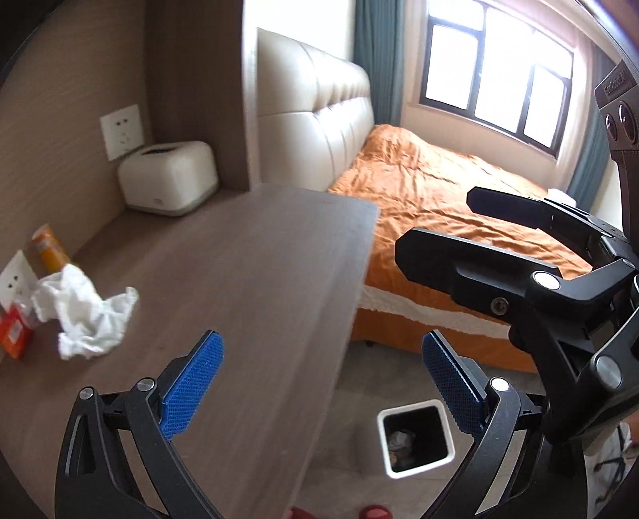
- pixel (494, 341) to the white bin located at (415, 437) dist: 45.1 centimetres
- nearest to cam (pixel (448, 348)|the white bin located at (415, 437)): Pixel (448, 348)
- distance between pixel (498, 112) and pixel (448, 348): 270.4 centimetres
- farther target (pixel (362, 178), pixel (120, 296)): Pixel (362, 178)
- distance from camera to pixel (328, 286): 24.1 centimetres
